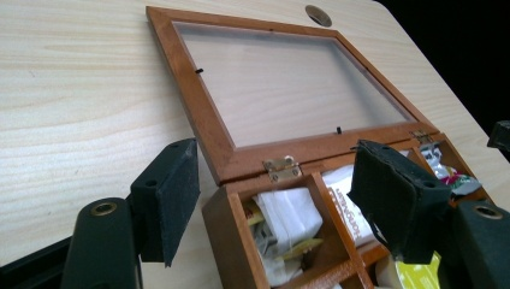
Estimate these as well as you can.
Input: width of the hinge located at (x=282, y=167) (centimetres)? Answer in a sentence.
Output: The real width of the hinge located at (x=282, y=167) is roughly 1.5 cm.
Input: Tell me the distance from the viewpoint to the hinge located at (x=282, y=167). Report lengths in centimetres. Answer in a sentence.
Output: The scene depth at the hinge located at (x=282, y=167) is 16.8 cm.
Input: Checking: how far is the wooden compartment box from my camera right now (centimetres)? Answer in a sentence.
Output: The wooden compartment box is at a depth of 28.2 cm.
